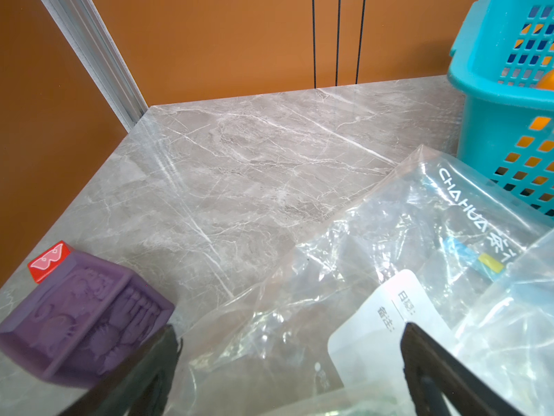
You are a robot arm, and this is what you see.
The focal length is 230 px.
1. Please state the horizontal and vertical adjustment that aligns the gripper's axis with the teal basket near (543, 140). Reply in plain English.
The move is 6.0 inches right and 2.2 inches up.
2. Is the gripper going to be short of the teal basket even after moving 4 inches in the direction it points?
no
